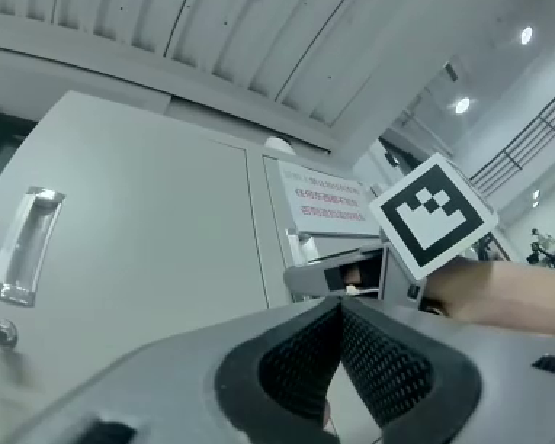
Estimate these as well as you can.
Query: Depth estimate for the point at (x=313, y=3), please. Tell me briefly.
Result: 84.6 cm or so.
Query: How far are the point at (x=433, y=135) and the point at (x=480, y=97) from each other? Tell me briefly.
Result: 154.8 cm or so.
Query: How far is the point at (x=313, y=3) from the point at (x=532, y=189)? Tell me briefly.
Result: 665.4 cm
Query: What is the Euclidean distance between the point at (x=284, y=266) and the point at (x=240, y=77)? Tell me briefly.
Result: About 133.2 cm apart.
